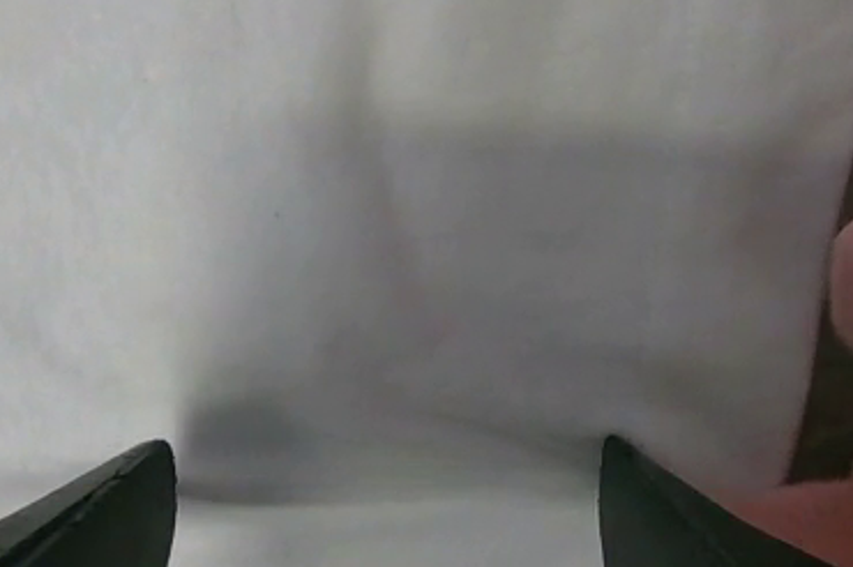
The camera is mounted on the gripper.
From the fingertips, the distance to the white cloth at (379, 153) comes to 5 centimetres.
